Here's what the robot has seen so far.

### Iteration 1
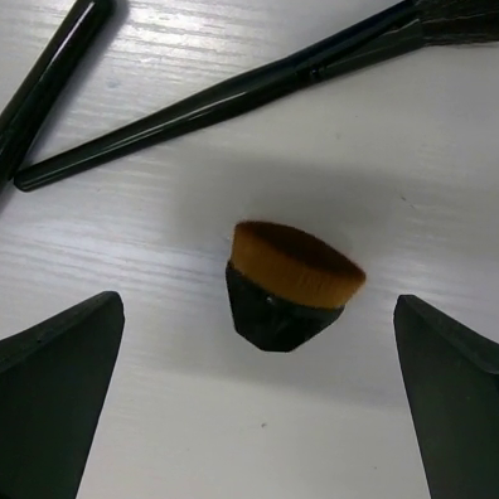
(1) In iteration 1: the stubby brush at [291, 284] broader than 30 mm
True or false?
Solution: true

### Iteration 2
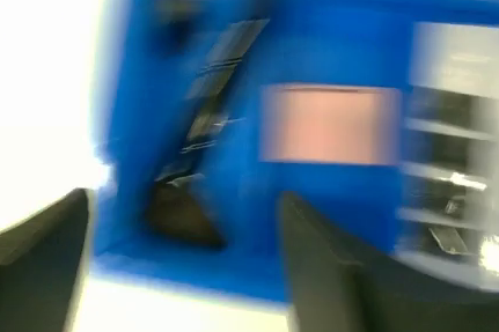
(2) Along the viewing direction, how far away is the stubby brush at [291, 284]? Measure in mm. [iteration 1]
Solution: 158 mm
